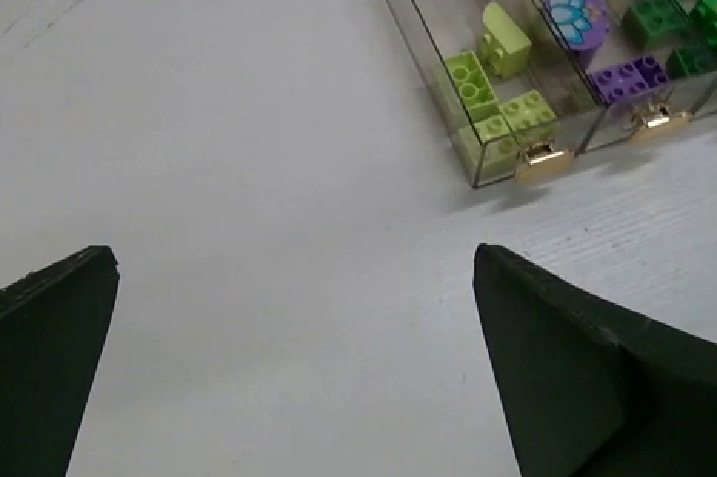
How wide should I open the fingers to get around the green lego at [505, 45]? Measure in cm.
3.2 centimetres

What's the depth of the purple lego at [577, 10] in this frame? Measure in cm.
43.3 centimetres

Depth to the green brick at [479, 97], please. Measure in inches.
17.1 inches

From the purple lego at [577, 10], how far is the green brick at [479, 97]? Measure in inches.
3.8 inches

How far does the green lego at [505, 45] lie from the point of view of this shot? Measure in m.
0.431 metres

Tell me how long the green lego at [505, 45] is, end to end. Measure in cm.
4.6 centimetres

